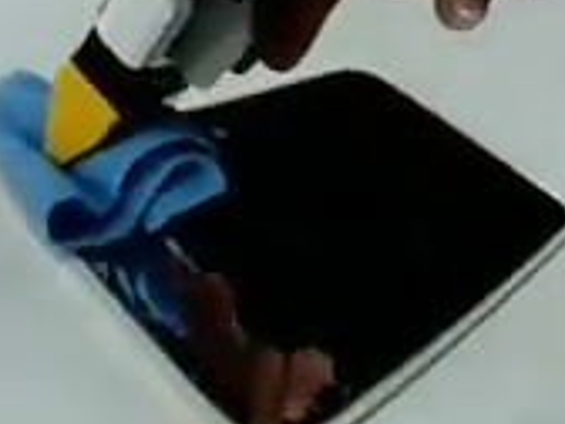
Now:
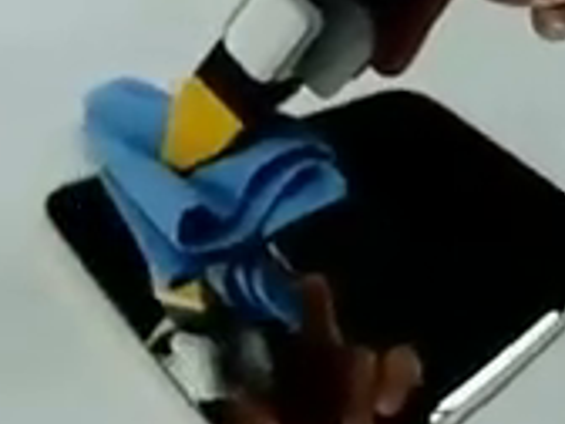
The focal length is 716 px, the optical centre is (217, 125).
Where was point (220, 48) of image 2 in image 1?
moved
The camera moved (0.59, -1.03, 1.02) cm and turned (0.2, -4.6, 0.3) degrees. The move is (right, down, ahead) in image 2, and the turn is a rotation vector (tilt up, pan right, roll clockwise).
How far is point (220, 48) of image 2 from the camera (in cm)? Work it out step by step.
Same point in image 1: it moved, so can't triangulate
Estimated depth ≈ 24.8 cm
